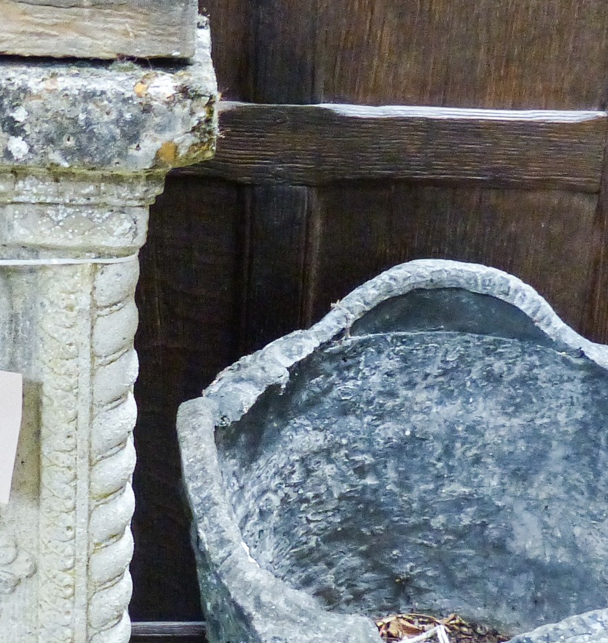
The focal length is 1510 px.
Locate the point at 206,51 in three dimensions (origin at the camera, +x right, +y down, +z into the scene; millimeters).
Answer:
(-90, -248, 1404)

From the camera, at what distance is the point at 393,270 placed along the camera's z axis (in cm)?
184

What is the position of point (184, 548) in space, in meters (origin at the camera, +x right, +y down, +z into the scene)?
(-0.16, 0.30, 2.01)

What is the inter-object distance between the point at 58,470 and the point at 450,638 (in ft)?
2.53

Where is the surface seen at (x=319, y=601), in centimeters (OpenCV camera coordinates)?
(2, 36, 193)

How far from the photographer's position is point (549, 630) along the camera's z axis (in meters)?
1.28

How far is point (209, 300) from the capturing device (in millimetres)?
1939

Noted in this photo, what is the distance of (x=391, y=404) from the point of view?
1.91 metres

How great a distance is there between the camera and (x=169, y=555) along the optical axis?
201 centimetres

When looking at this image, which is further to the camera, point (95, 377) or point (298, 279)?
point (298, 279)

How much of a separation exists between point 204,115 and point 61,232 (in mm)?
165

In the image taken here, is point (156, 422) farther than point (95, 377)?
Yes

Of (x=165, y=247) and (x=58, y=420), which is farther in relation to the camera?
(x=165, y=247)

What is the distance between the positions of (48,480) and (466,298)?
665mm

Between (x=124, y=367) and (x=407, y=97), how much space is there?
2.24ft

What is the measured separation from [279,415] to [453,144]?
0.41m

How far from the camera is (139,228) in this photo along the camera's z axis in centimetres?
132

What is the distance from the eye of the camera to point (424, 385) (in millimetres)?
1907

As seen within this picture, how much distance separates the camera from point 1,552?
1.41 meters

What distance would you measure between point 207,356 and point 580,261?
0.50 meters

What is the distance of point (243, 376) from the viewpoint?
1.68 m
